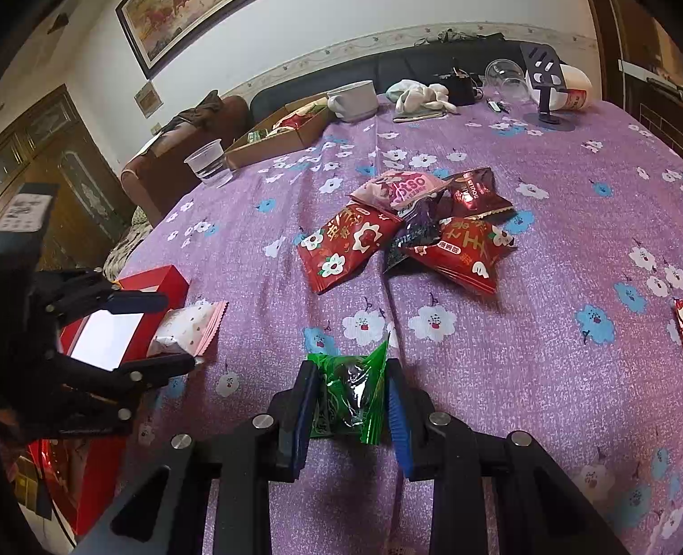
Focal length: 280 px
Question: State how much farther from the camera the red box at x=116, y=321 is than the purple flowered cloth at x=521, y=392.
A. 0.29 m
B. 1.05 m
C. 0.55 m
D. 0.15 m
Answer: D. 0.15 m

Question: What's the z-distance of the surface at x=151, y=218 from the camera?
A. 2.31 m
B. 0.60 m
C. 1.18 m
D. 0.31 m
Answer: C. 1.18 m

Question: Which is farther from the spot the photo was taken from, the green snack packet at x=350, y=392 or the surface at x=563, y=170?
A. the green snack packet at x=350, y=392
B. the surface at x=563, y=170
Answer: B. the surface at x=563, y=170

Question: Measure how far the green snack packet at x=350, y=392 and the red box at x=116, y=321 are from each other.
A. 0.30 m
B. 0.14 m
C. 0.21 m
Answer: A. 0.30 m

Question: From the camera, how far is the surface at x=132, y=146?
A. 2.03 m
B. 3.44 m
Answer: A. 2.03 m

